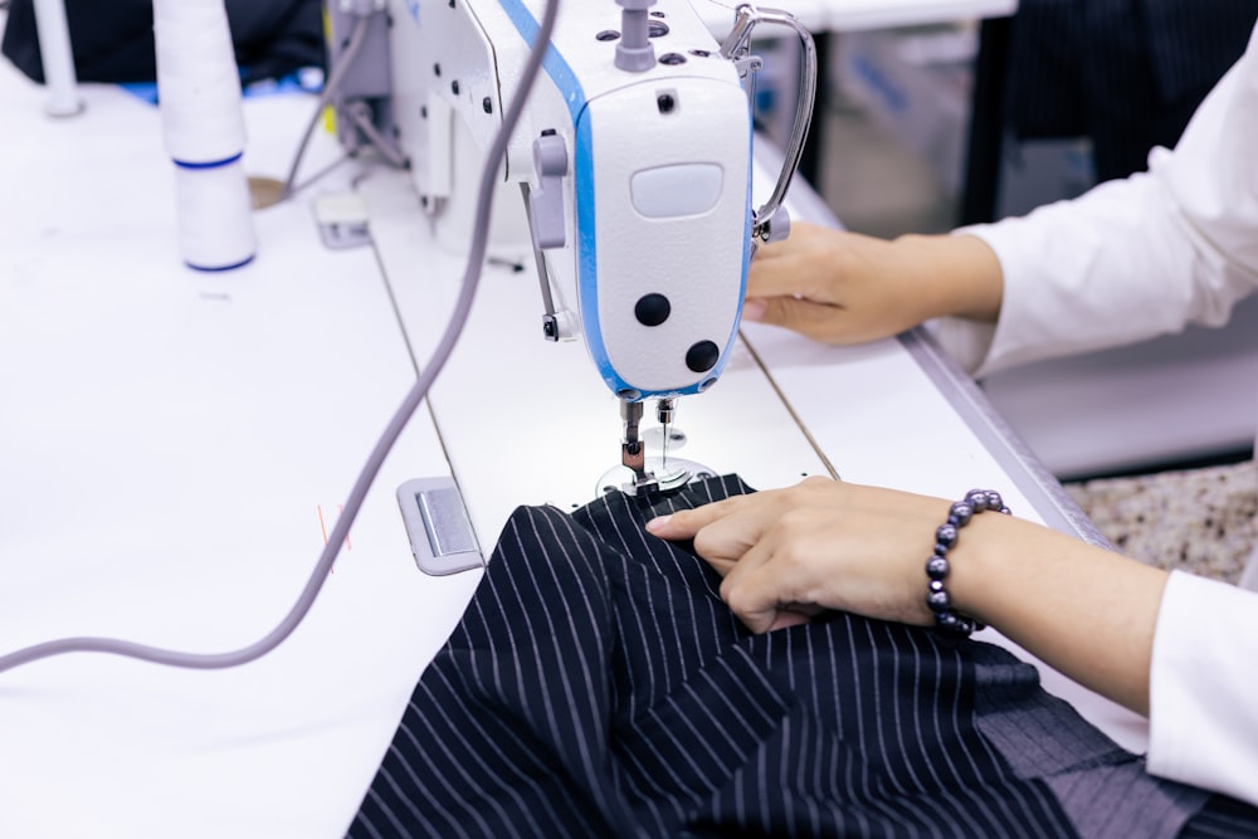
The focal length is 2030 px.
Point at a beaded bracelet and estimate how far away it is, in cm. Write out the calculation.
Position in the image: (941, 561)
Opposite edges: (939, 627), (973, 489)
Span in the image = √((973 - 939)² + (627 - 489)²) = 142 px
Actual span ≈ 7.0 cm
Depth = focal length × actual span / span in the image = 2030 × 7.0 / 142 = 100.1 cm
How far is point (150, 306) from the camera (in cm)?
130.8
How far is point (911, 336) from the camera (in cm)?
129.0
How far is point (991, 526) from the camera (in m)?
1.019
